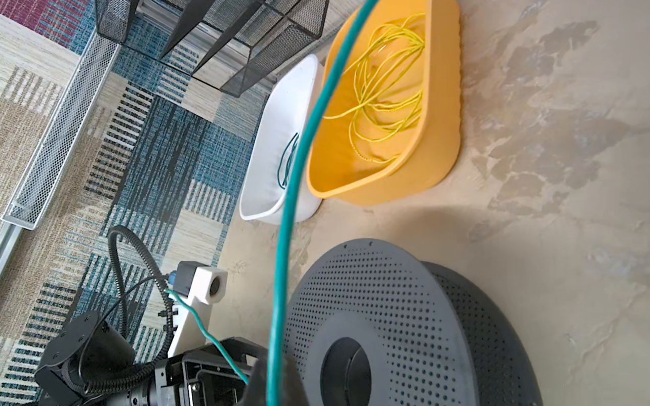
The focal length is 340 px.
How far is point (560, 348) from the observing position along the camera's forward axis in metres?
0.23

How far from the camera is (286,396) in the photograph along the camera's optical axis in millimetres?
79

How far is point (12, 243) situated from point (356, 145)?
64.0 centimetres

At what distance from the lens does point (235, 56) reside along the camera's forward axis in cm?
78.7

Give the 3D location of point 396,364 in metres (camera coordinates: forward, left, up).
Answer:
(0.229, -0.042, -0.094)

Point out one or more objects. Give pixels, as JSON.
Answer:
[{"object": "teal-green cable", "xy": [287, 212]}]

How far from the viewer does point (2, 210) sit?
22.26 inches

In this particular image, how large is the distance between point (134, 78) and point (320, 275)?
66.0cm

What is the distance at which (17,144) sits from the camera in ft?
1.90

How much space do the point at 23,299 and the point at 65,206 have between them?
18.1cm

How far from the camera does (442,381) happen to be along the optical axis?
0.20m

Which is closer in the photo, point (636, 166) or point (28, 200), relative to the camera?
point (636, 166)

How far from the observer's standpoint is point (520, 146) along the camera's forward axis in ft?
0.95

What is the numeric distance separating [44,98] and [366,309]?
739 mm

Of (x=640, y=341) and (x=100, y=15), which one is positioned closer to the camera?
(x=640, y=341)

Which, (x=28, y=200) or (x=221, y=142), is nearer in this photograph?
(x=28, y=200)

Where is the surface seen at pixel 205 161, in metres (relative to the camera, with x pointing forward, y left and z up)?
(0.798, 0.295, 0.095)

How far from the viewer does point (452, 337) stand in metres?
0.21
